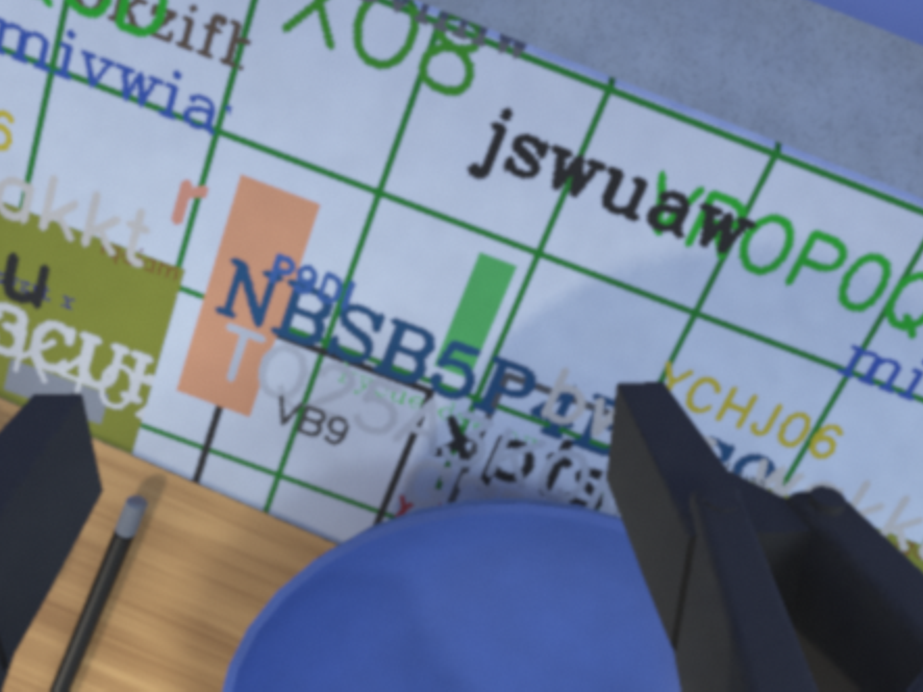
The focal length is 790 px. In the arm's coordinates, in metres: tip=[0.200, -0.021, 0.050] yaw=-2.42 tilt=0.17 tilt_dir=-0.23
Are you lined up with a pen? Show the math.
Pen: pixel (98, 592)
Going straight down, the gripper lands at: (406, 284)
Gap right in the image ≈ -0.110 m
Gap up in the image ≈ -0.111 m
Image right, in the arm's axes = (cos(yaw), sin(yaw)) = (cos(-2.42), sin(-2.42)) = (-0.751, -0.661)
Image up, in the arm's axes = (-sin(yaw), cos(yaw)) = (0.661, -0.751)
Move = gap right * image right + gap up * image up = -0.110 * (-0.751, -0.661) + (-0.111) * (0.661, -0.751) = (0.009, 0.156) m
New position = tip + move = (0.200, -0.021) + (0.009, 0.156) = (0.209, 0.135) m
Length of the move = sqrt(0.009^2 + 0.156^2) = 0.156 m
Lined up (within 0.02 m)? 0.156 >= 0.02, so no
